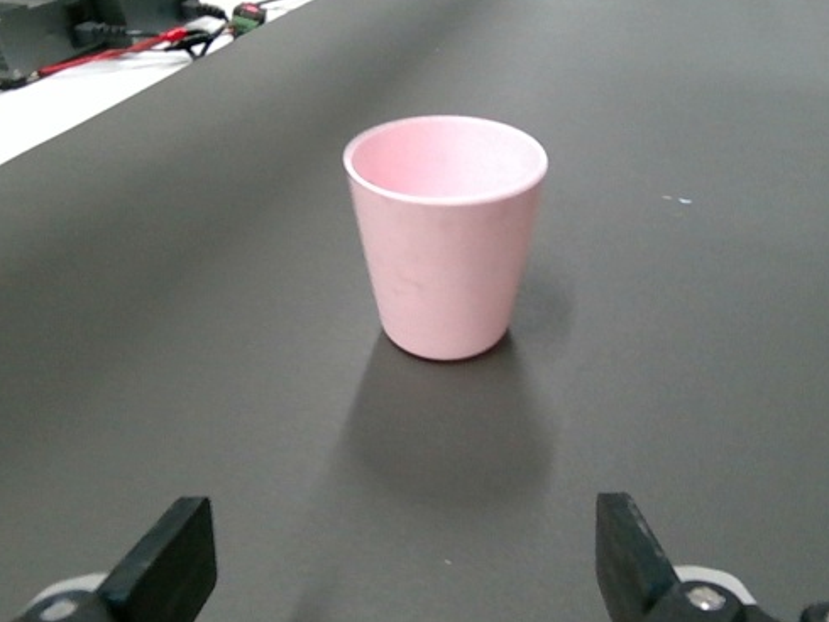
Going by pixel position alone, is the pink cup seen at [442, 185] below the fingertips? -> No.
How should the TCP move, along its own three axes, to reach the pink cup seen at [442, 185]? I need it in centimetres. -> Right by 0.6 cm, up by 9.8 cm, forward by 12.9 cm.
